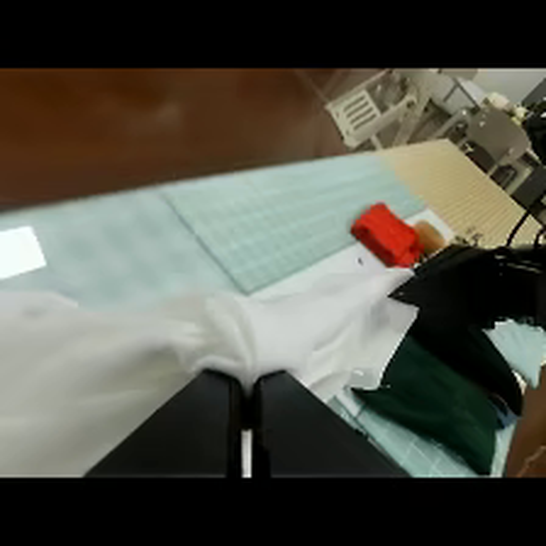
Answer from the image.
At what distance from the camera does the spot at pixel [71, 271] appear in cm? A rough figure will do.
Close to 78 centimetres.

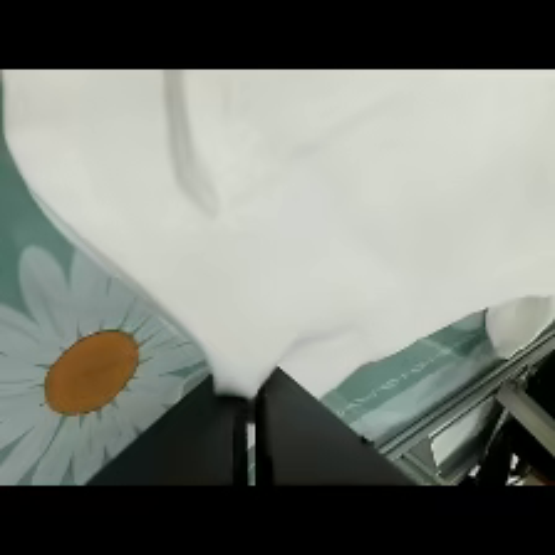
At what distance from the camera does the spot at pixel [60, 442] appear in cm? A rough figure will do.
Close to 22 centimetres.

